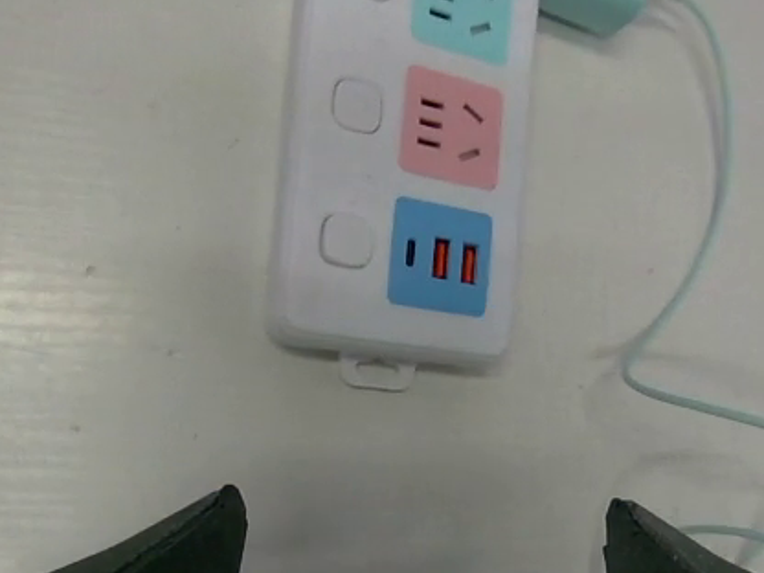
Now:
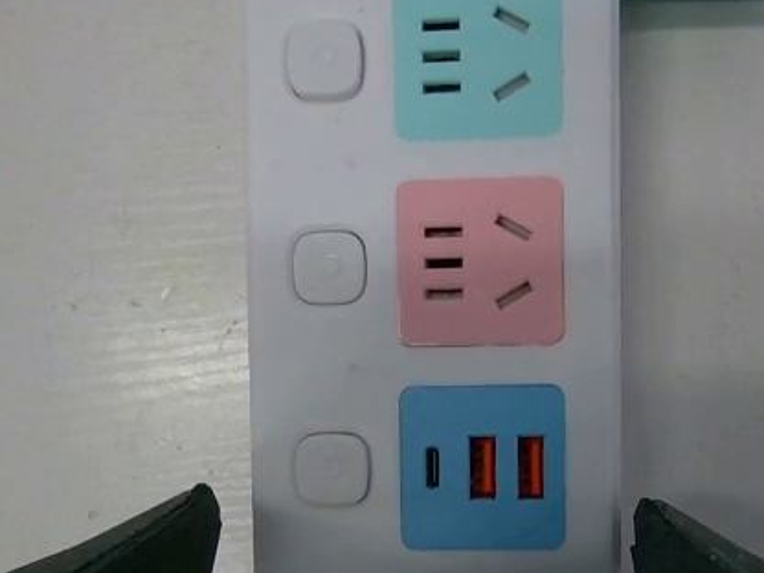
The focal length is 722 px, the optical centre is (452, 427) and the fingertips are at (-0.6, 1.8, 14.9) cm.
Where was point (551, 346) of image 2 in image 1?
[488, 191]
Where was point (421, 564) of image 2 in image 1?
[396, 314]
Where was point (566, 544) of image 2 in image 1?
[484, 315]
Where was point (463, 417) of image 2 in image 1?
[433, 224]
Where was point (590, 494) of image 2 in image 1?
[501, 286]
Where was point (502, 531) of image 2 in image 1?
[448, 301]
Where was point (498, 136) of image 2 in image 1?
[470, 56]
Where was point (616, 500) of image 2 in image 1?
[514, 295]
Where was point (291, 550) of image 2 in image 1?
[312, 289]
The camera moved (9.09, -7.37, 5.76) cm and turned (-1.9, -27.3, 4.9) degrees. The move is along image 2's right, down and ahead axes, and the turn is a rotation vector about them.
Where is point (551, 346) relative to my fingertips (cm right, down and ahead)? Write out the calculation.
Same point in image 1: (488, 191)
Lens distortion: small
Without the rotation = (488, 191) rotated by (1.9, 27.3, -4.9) degrees = (847, 108)
Parallax in x = 847 - 551 = 296 px
Pixels from centre = 847 - 452 = 395 px
Depth = (focal length * move right - pixels from centre * move ahead) / parallax = (722 * 9.09 - 395 * 5.76) / 296 = (6562.98 - 2275.2) / 296 = 4287.78 / 296 = 14.5 cm
Right of the camera = (x - centre x) * depth / focal length = (551 - 452) * 14.5 / 722 = 2.0 cm
Down from the camera = (y - centre y) * depth / focal length = (346 - 427) * 14.5 / 722 = -1.6 cm
From the fingertips = (right, down, depth) - fingertips = (2.0, -1.6, 14.5) - (-0.6, 1.8, 14.9) = (2.6, -3.4, -0.4) cm
If I closed now, would that point be between the fingertips? no
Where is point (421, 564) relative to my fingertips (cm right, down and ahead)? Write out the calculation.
Same point in image 1: (396, 314)
Lens distortion: small
Without the rotation = (396, 314) rotated by (1.9, 27.3, -4.9) degrees = (745, 269)
Parallax in x = 745 - 421 = 324 px
Pixels from centre = 745 - 452 = 293 px
Depth = (focal length * move right - pixels from centre * move ahead) / parallax = (722 * 9.09 - 293 * 5.76) / 324 = (6562.98 - 1687.68) / 324 = 4875.3 / 324 = 15.0 cm
Right of the camera = (x - centre x) * depth / focal length = (421 - 452) * 15.0 / 722 = -0.6 cm
Down from the camera = (y - centre y) * depth / focal length = (564 - 427) * 15.0 / 722 = 2.8 cm
From the fingertips = (right, down, depth) - fingertips = (-0.6, 2.8, 15.0) - (-0.6, 1.8, 14.9) = (0.0, 1.0, 0.1) cm
If I closed now, would that point be between the fingertips? yes
